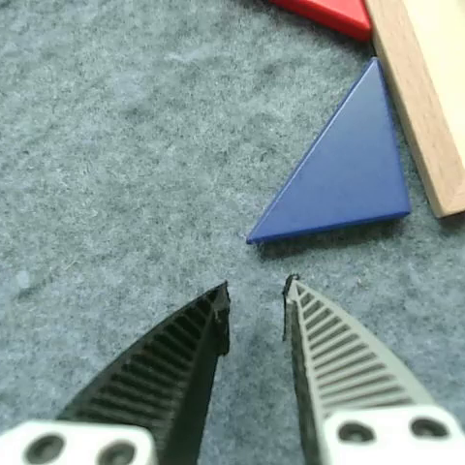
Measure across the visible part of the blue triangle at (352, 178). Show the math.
Real size ≈ 3.3 cm
Edges: (309, 149), (404, 215)
Size in pixels = √((404 - 309)² + (215 - 149)²) = 116 px
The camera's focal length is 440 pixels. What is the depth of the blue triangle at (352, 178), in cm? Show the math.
Depth = focal length × real size / size in pixels = 440 × 3.3 / 116 = 12.5 cm
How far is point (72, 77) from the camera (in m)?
0.151
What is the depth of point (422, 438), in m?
0.070
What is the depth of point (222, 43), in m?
0.143
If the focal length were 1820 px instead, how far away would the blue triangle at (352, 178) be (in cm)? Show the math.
Depth = focal length × real size / size in pixels = 1820 × 3.3 / 116 = 51.8 cm
